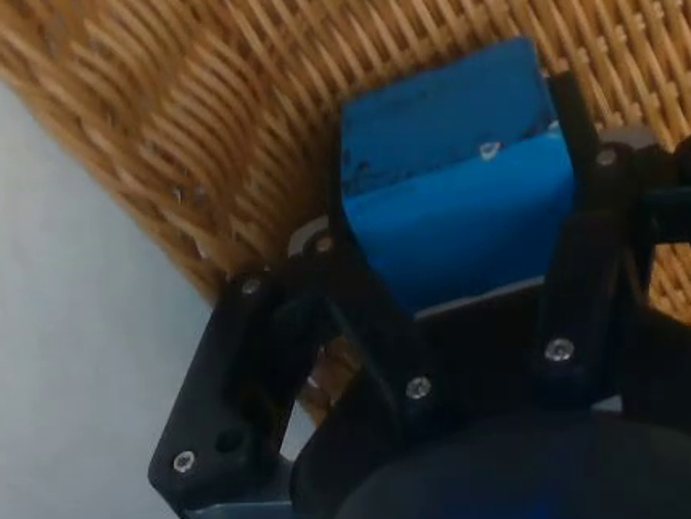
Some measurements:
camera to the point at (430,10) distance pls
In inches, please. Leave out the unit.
10.0

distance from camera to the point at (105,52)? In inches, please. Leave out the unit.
8.6

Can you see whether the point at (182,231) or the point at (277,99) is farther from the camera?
point at (277,99)

